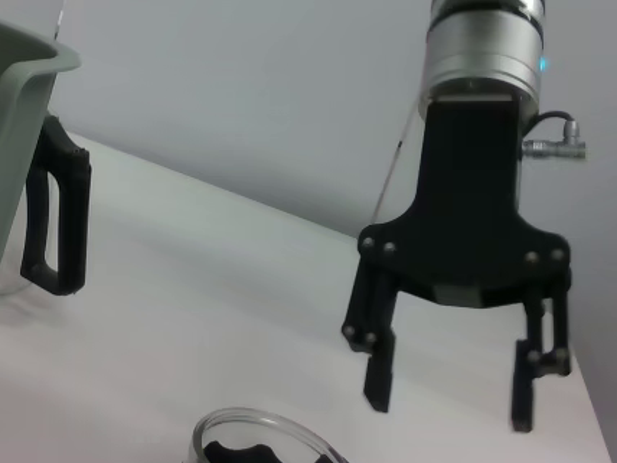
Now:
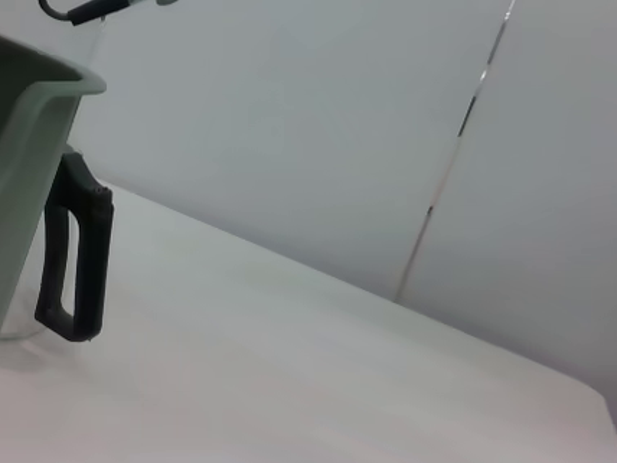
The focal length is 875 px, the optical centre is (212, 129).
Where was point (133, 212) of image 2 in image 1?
[109, 166]
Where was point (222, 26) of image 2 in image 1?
out of view
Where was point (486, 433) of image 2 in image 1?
[450, 362]
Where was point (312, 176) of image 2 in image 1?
[282, 125]
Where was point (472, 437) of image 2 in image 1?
[437, 366]
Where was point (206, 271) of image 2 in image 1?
[183, 221]
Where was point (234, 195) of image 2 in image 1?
[207, 146]
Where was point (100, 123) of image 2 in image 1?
[72, 79]
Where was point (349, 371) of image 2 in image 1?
[321, 310]
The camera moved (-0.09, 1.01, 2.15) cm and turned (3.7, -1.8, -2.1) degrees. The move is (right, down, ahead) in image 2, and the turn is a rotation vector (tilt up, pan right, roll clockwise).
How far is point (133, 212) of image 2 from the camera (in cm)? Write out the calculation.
In image 1: (109, 166)
Lens distortion: small
Corrected for the turn = (109, 166) rotated by (-3.7, 1.8, 2.1) degrees = (134, 219)
Disparity in y = 219 - 212 = 7 px, too small to triangulate
Depth ~ 87.3 cm
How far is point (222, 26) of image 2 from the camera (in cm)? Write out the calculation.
In image 1: out of view, so can't triangulate
Depth ~ 92.0 cm
